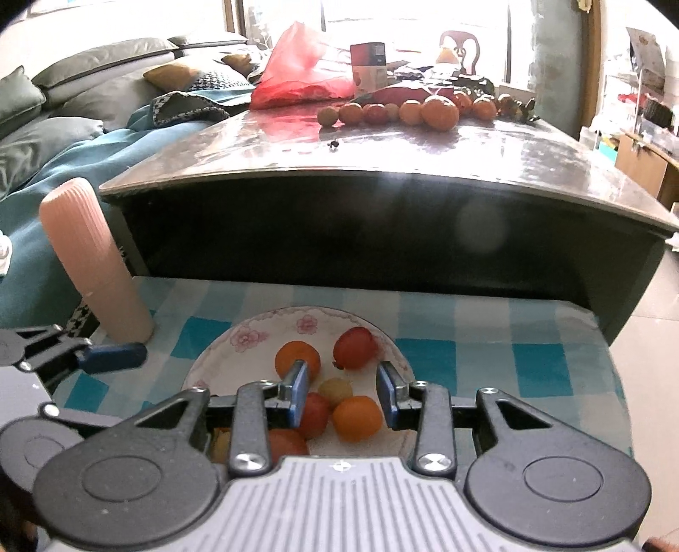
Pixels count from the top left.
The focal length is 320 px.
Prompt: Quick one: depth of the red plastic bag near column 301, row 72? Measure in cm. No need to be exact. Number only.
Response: 54

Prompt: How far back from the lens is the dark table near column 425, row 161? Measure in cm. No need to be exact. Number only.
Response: 23

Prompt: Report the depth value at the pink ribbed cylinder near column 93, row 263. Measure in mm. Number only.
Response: 217

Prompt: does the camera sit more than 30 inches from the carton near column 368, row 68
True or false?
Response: False

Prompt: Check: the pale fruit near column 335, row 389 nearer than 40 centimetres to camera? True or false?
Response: True

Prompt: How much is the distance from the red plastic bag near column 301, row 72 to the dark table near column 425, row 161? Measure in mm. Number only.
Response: 497

